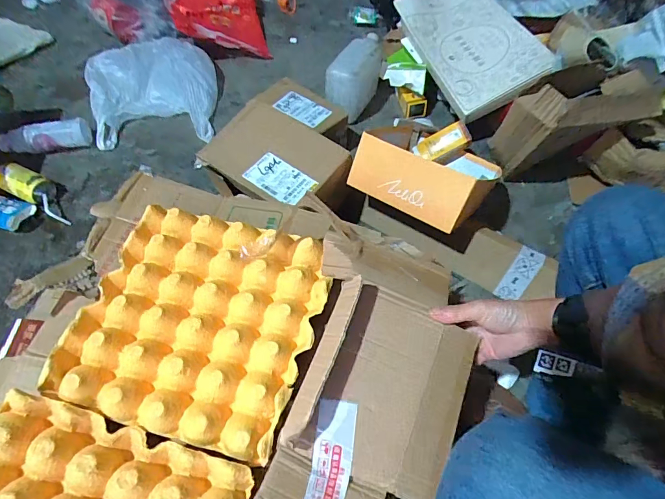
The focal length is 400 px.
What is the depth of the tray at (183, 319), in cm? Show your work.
Opposite edges: (65, 330), (289, 400)
Actual size ≈ 31.0 cm
Size in pixels = √((289 - 65)² + (400 - 330)²) = 235 px
Distance from the camera = focal length × actual size / size in pixels = 400 × 31.0 / 235 = 52.8 cm
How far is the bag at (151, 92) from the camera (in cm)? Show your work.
Opposite edges: (89, 93), (218, 93)
Actual size ≈ 35.9 cm
Size in pixels = 218 - 89 = 129 px
Distance from the camera = focal length × actual size / size in pixels = 400 × 35.9 / 129 = 111.3 cm
